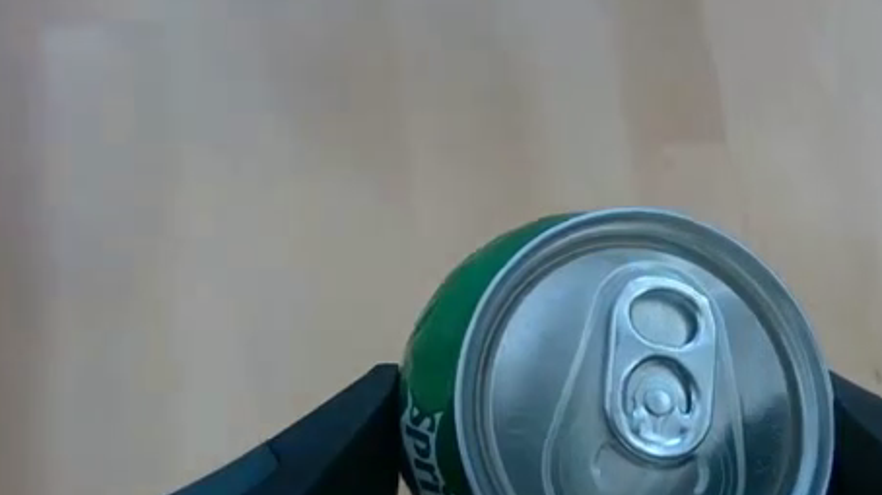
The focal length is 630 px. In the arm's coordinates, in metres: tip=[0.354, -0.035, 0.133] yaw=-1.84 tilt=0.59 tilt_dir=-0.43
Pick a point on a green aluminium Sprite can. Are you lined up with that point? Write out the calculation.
Green aluminium Sprite can: at (616, 420)
Spot straight below the gripper: (570, 391)
Gap right in the image ≈ 0.000 m
Gap up in the image ≈ -0.005 m
Image right, in the arm's axes = (cos(yaw), sin(yaw)) = (cos(-1.84), sin(-1.84)) = (-0.266, -0.964)
Image up, in the arm's axes = (-sin(yaw), cos(yaw)) = (0.964, -0.266)
Move = gap right × image right + gap up × image up = 0.000 × (-0.266, -0.964) + (-0.005) × (0.964, -0.266) = (-0.005, 0.001) m
Goal = tip + move = (0.354, -0.035) + (-0.005, 0.001) = (0.349, -0.034) m
Length of the move = √((-0.005)² + 0.001²) = 0.005 m
Lined up (within 0.02 m)? 0.005 < 0.02, so yes
